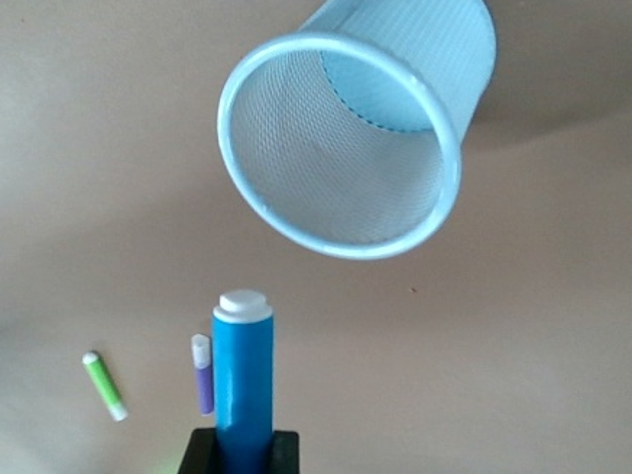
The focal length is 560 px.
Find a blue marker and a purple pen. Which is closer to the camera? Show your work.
Blue marker: pixel (242, 324), depth ≈ 13.6 cm
Purple pen: pixel (200, 341), depth ≈ 51.1 cm
Comparison: 13.6 < 51.1
Closer: blue marker
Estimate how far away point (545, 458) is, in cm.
41.6
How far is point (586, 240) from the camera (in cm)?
28.1
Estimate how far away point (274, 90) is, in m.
0.22
